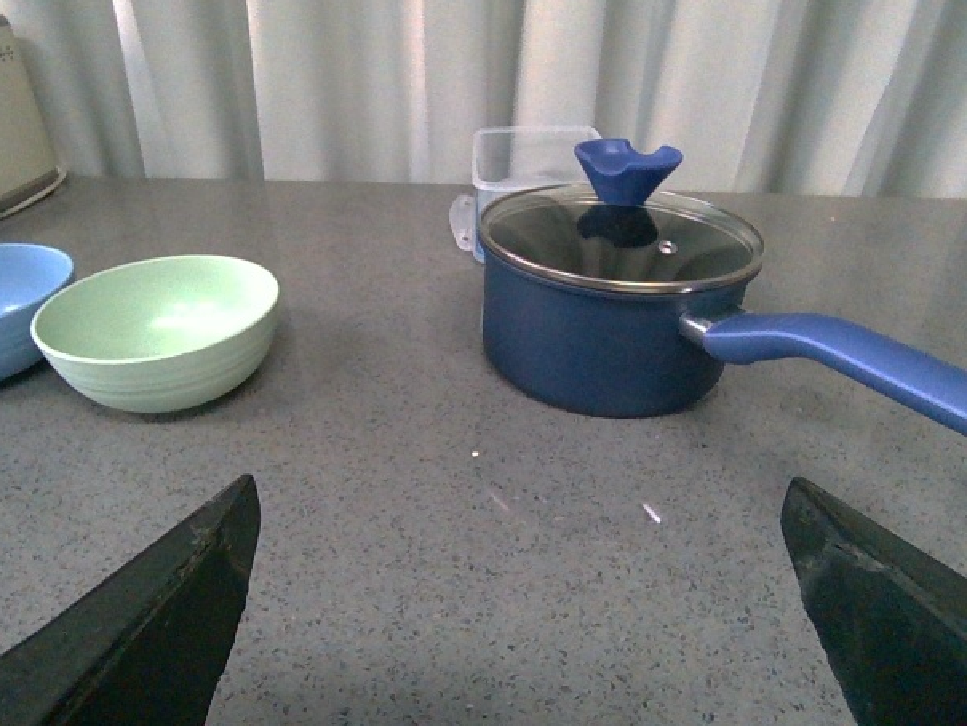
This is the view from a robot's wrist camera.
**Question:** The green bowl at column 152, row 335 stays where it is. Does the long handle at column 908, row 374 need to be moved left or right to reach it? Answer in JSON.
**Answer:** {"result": "left"}

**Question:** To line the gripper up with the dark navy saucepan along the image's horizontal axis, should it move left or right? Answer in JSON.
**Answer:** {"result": "right"}

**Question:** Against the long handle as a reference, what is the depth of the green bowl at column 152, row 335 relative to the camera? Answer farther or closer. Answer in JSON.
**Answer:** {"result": "farther"}

